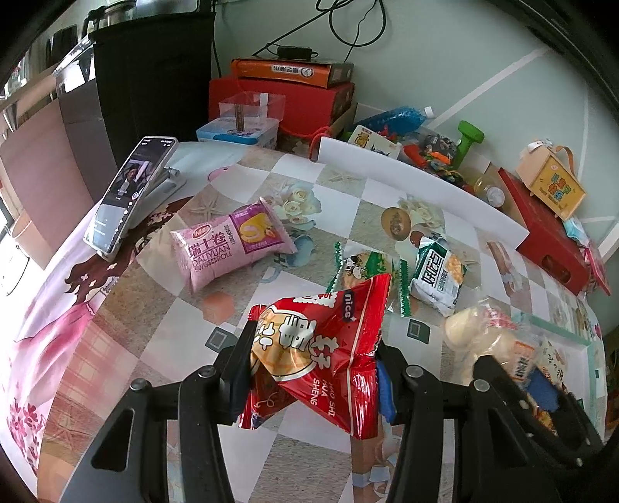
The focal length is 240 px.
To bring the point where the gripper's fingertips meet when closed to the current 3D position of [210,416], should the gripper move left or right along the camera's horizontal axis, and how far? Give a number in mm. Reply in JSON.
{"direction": "left", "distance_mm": 29}

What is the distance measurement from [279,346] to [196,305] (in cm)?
13.3

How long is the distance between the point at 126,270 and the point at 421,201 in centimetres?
36.0

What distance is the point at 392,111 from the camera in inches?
17.72

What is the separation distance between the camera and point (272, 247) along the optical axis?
206 millimetres

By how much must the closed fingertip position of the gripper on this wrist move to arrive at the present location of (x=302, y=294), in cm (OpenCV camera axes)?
(-0.5, -1.0, 7.7)

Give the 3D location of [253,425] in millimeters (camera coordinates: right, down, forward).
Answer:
(-23, 67, 82)

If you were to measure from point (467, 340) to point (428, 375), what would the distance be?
15.7cm

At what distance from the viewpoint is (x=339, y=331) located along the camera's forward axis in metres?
0.094

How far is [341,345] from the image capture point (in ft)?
0.301

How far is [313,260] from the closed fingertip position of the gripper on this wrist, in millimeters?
108

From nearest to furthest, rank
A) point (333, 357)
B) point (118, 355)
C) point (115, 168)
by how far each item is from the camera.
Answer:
point (333, 357) < point (118, 355) < point (115, 168)

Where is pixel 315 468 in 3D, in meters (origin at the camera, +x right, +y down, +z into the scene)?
(0.005, 0.144, 0.124)

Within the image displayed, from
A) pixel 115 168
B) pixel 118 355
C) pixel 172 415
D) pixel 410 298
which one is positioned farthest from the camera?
pixel 115 168

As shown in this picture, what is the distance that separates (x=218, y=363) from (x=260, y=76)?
53.3 cm

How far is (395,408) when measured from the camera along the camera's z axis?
0.065 m

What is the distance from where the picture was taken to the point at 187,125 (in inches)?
16.44

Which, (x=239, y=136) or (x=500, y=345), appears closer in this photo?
(x=500, y=345)

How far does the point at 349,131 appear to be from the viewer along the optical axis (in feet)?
1.613

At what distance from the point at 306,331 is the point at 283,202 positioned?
0.210 meters

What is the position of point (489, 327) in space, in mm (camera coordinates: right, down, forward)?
(169, 57, 170)

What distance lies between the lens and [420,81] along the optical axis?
15.92 inches

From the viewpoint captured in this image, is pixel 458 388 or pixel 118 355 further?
pixel 118 355

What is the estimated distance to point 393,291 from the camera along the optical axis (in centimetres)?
20.2

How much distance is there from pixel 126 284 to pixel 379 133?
1.709 feet

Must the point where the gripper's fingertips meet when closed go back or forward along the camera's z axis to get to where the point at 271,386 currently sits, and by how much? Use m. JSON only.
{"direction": "back", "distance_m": 0.042}
